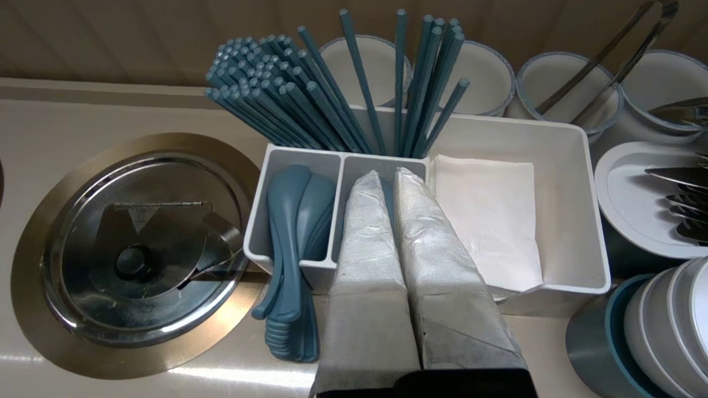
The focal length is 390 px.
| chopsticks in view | Yes. |
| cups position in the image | <485, 77> |
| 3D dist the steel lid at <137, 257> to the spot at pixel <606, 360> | 47.1 cm. |
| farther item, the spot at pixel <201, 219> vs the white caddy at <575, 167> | The spot at pixel <201, 219>. |
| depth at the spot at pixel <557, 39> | 41.0 cm. |
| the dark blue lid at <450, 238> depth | Can't see any dark blue lid. |
